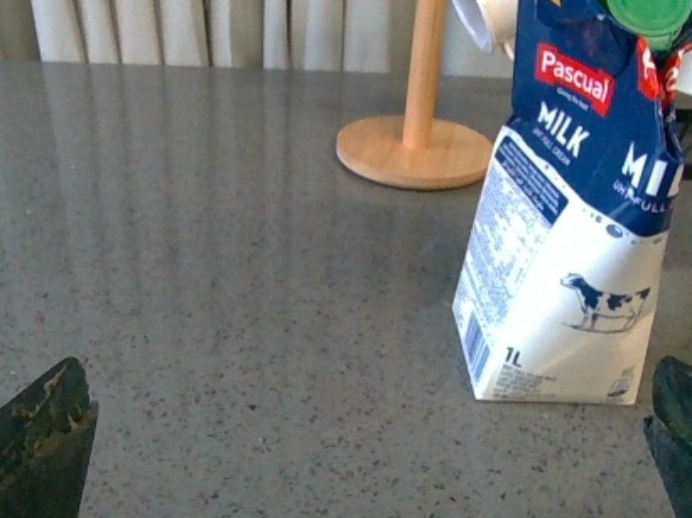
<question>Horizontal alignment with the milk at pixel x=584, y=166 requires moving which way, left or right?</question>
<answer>right</answer>
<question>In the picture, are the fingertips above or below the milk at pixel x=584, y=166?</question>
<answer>below</answer>
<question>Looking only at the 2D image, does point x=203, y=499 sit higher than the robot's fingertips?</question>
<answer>no</answer>
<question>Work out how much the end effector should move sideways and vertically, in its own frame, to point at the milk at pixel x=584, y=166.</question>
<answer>99 mm to the right, 37 mm down</answer>
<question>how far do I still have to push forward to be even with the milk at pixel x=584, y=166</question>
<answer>around 152 mm</answer>
